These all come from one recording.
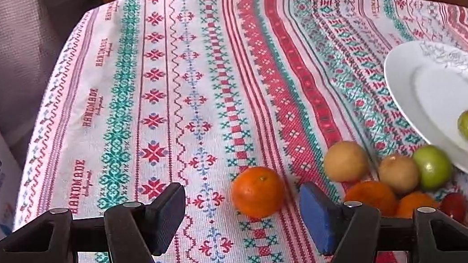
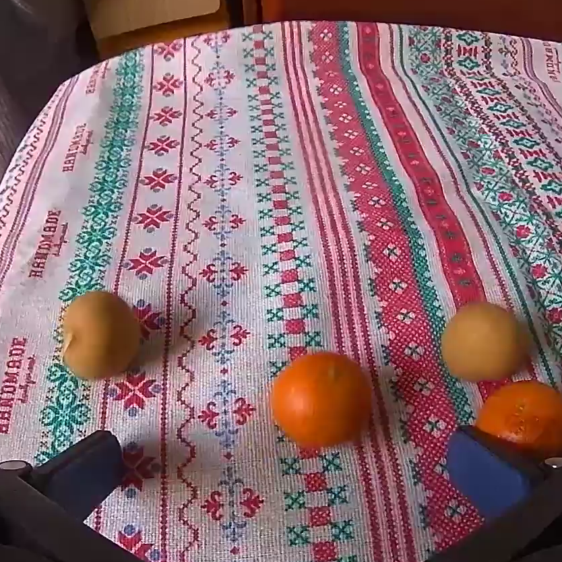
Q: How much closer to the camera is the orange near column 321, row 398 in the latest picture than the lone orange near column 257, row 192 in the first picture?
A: 0.036 meters
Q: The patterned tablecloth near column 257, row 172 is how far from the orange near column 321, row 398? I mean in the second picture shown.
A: About 0.135 meters
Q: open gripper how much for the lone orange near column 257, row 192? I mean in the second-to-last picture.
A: About 0.030 meters
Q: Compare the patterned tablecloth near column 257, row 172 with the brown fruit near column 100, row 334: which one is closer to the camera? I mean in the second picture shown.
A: The brown fruit
